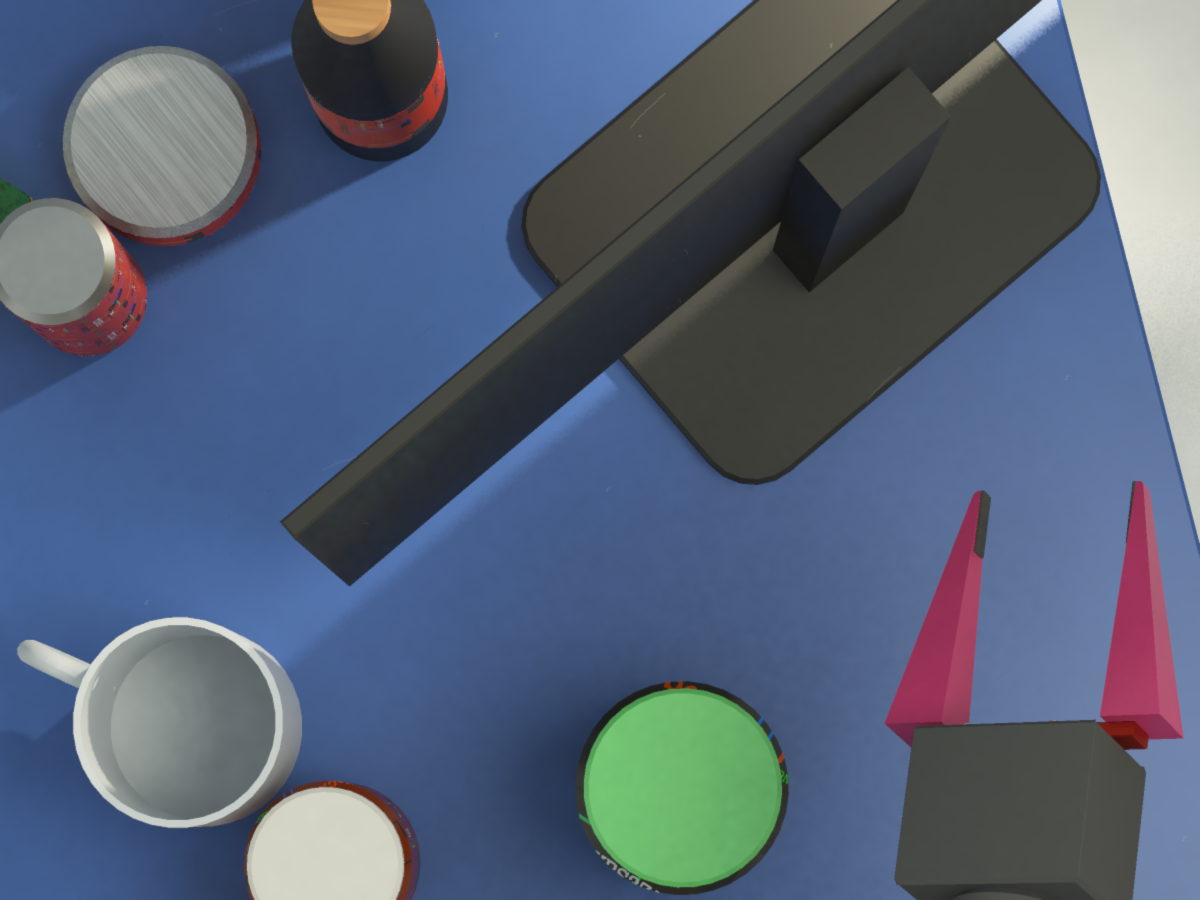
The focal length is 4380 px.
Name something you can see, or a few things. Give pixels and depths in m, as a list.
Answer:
- can [162,145]: 1.912 m

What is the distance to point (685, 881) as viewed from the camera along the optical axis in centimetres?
177.4

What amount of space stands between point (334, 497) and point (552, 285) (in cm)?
43.5

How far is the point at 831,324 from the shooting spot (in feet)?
6.334

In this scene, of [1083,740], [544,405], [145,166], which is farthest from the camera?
[145,166]

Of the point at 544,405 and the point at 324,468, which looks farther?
the point at 324,468

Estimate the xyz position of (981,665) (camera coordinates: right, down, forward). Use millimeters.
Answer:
(168, 95, 1928)

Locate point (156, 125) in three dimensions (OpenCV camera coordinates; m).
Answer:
(-0.194, -0.142, 1.913)

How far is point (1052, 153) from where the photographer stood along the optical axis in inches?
76.25

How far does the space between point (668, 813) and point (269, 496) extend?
0.267 metres

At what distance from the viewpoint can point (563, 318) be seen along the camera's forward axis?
5.080ft

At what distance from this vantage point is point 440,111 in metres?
1.923

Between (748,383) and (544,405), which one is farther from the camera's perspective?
(748,383)

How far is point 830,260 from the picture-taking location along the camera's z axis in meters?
1.855

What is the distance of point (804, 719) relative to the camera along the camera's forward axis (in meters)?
1.926

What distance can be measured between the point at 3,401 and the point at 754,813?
0.402m

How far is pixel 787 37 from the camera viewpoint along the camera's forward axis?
1941 mm

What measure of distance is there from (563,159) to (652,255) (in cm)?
36.6
